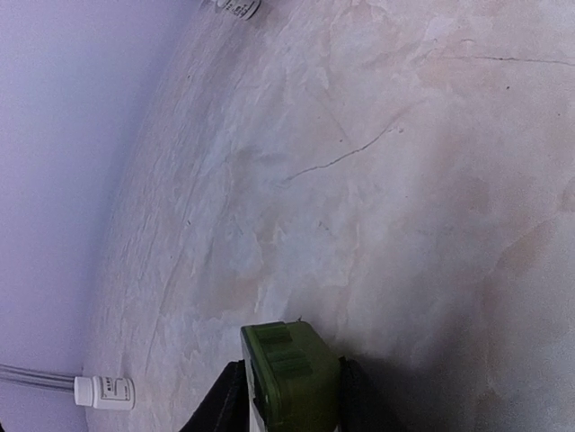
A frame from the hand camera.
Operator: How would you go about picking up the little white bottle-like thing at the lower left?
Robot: Grip gently around its sides, then lift.
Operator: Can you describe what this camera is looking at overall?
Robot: A tilted, wide-angle view shows a pale, marbled surface with thin crack-like lines running across it. Dark gripper fingers at the bottom edge surround a green, box-like object. A small white bottle-shaped item lies at the lower left, and part of another whitish item shows at the top edge.
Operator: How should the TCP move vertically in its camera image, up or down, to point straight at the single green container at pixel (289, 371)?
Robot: Up
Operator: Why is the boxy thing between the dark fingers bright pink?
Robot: It isn't pink; it's green.
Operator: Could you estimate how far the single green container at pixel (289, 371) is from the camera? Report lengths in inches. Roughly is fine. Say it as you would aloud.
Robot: Three inches
